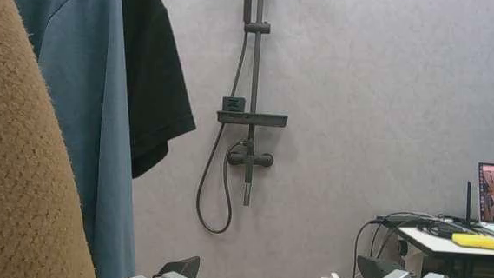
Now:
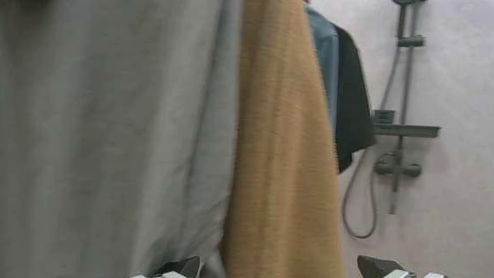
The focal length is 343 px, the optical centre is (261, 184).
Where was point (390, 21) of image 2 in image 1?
[237, 4]
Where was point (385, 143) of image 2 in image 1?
[236, 132]
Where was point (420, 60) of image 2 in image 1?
[267, 48]
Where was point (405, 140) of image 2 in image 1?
[256, 129]
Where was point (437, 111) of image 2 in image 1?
[284, 101]
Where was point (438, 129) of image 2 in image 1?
[286, 118]
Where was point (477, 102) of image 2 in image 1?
[319, 93]
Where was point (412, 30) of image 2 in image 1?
[259, 16]
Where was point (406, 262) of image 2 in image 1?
[264, 253]
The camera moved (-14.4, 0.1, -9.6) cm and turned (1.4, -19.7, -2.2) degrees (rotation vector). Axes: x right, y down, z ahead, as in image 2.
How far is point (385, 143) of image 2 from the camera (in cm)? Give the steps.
Same point in image 1: (236, 132)
Lens distortion: small
Corrected for the turn = (236, 132) rotated by (-1.4, 19.7, 2.2) degrees = (358, 140)
Parallax in x = 358 - 385 = -27 px
Pixels from centre = 358 - 261 = 97 px
Depth = (focal length * move right - pixels from centre * move ahead) / parallax = (343 * (-14.4) - 97 * (-9.6)) / (-27) = (-4939.2 - (-931.2)) / (-27) = -4008 / (-27) = 148.4 cm
